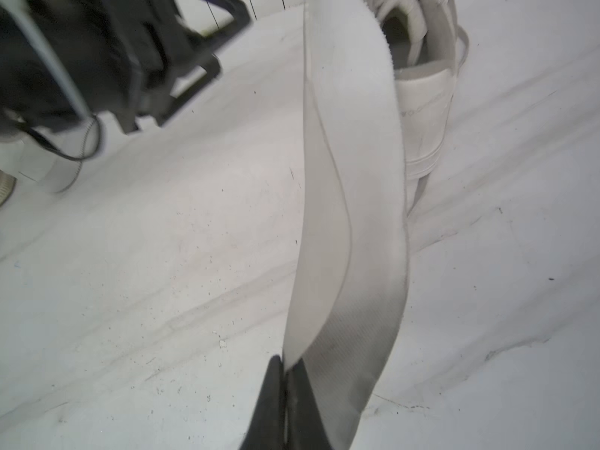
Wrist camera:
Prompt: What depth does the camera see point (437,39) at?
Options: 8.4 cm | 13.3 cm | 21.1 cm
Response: 21.1 cm

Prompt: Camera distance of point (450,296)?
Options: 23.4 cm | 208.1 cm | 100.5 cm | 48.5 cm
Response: 23.4 cm

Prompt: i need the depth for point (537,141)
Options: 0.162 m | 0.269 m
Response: 0.269 m

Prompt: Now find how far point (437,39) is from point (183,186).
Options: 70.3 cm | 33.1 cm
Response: 33.1 cm

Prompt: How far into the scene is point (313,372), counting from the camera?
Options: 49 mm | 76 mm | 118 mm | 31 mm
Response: 76 mm

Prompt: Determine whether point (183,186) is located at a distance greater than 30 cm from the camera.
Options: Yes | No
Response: Yes

